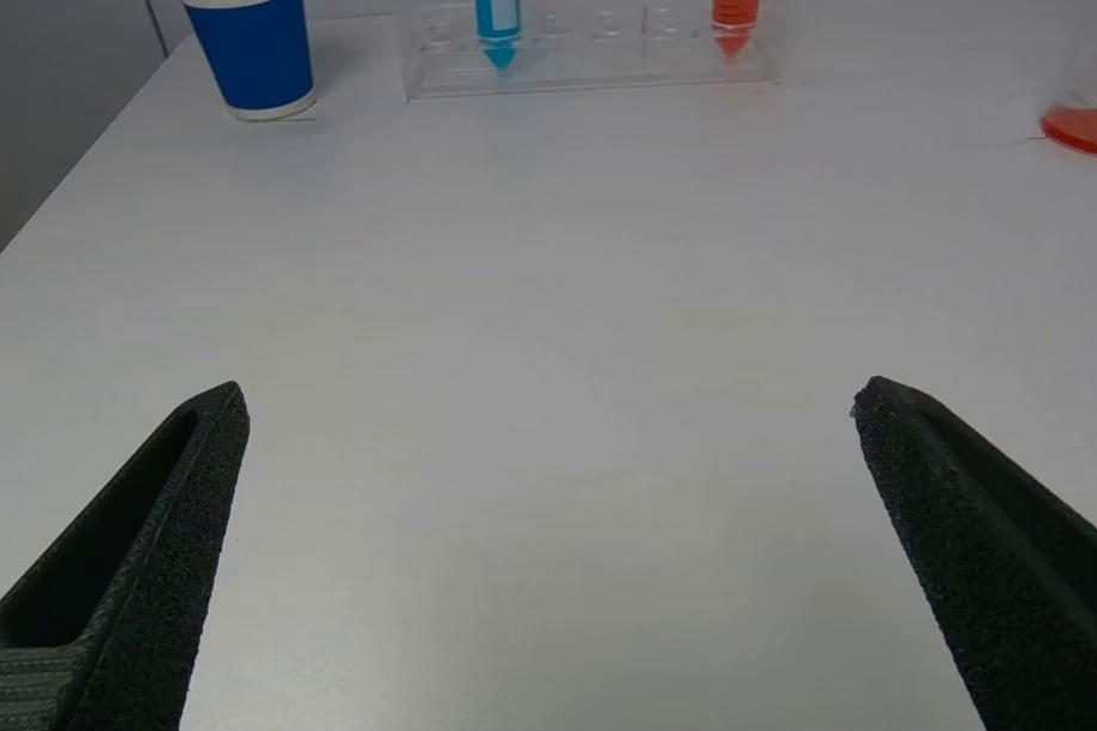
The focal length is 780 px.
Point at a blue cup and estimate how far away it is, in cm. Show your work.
Position in the image: (253, 37)
Edges: (209, 62), (308, 51)
Apparent size = √((308 − 209)² + (62 − 51)²) = 100 px
Physical size ≈ 6.1 cm
Distance from the camera = focal length × physical size / apparent size = 780 × 6.1 / 100 = 47.6 cm
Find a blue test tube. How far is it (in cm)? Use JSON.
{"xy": [499, 40], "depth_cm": 50.7}
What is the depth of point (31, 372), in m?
0.346
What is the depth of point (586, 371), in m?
0.321
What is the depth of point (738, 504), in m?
0.268
